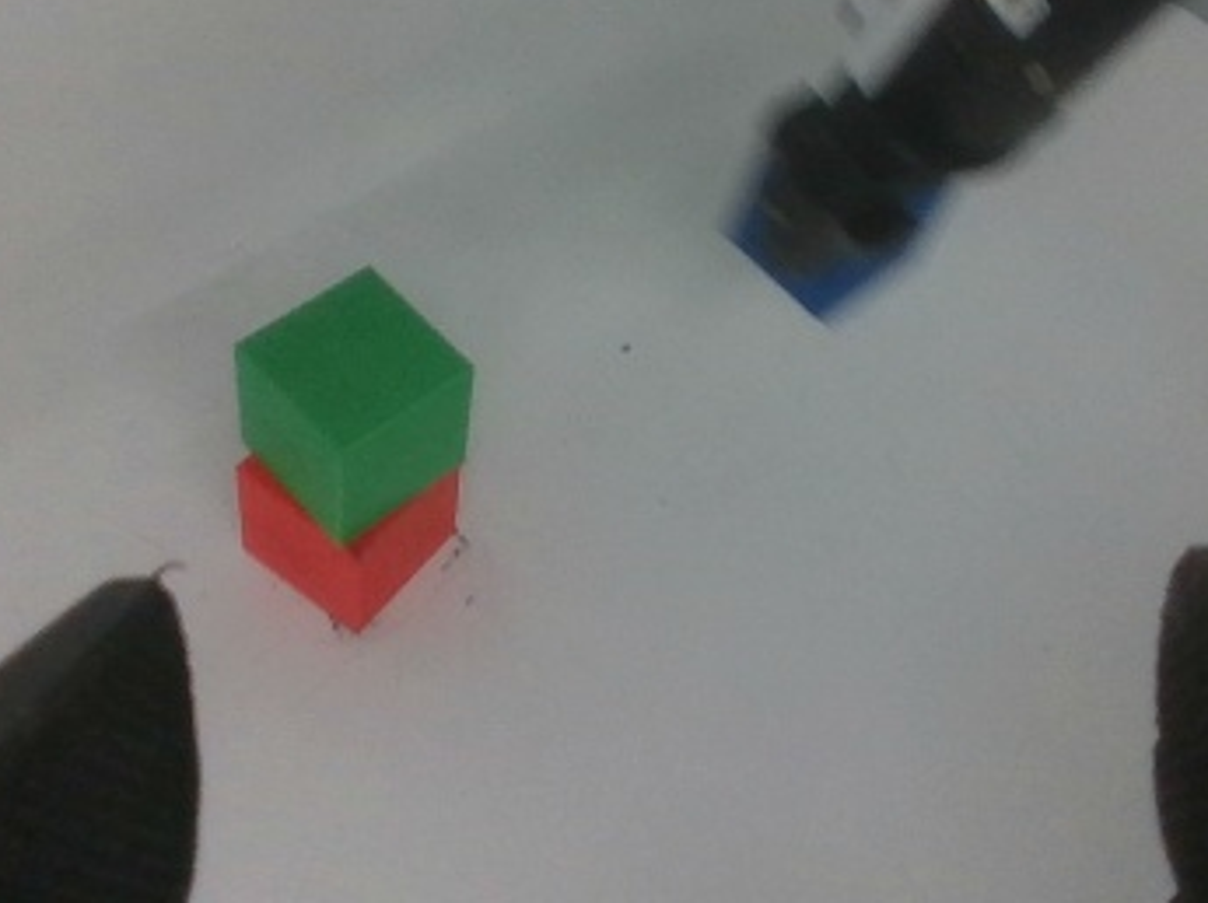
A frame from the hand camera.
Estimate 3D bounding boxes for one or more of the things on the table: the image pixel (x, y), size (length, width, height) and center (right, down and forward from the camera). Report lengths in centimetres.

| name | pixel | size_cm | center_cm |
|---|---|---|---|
| red cube | [351, 582] | [6.7, 3.3, 6.2] | [-8.1, 3.3, 51.1] |

